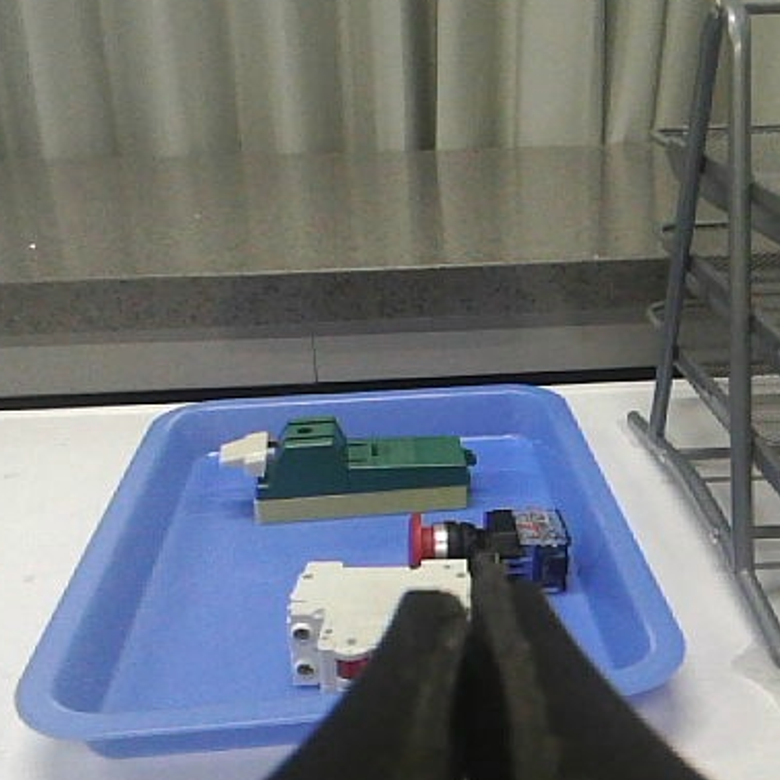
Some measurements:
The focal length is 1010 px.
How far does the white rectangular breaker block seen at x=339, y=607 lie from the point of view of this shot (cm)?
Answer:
~41.7 cm
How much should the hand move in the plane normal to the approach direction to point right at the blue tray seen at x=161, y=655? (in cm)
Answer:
13.0 cm to the left, 18.1 cm down
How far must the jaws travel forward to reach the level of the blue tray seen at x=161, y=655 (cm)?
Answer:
~28.9 cm
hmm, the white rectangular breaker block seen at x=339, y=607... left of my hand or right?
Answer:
left
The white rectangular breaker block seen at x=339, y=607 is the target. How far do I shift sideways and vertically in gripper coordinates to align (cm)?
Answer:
4.8 cm to the left, 14.5 cm down
